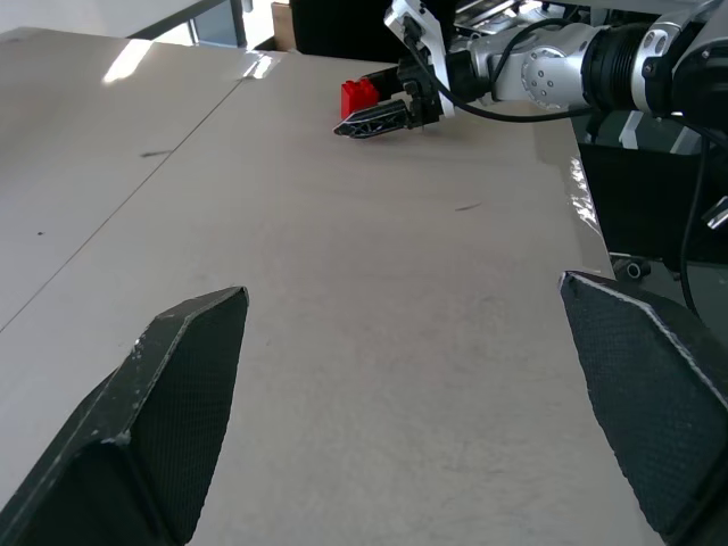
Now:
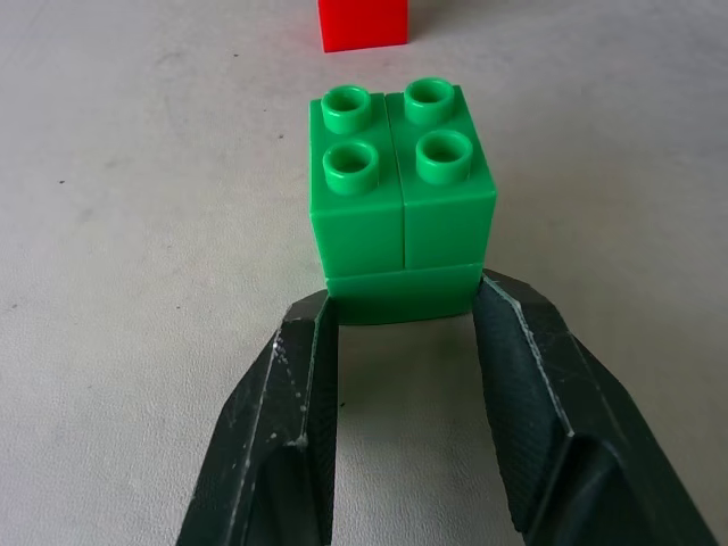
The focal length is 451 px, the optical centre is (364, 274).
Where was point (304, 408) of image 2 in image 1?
on the gripper
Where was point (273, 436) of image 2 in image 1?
on the gripper
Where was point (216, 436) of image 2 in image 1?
on the gripper
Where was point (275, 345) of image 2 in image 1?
on the gripper
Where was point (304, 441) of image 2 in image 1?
on the gripper
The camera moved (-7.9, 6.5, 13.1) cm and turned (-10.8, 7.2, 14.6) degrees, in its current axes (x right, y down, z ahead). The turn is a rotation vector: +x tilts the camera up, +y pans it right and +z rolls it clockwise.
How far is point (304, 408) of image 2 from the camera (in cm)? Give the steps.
Same point in image 1: it moves with the camera, so can't triangulate
Estimated depth: about 6.3 cm
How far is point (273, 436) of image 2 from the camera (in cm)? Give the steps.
Same point in image 1: it moves with the camera, so can't triangulate
Estimated depth: about 6.0 cm
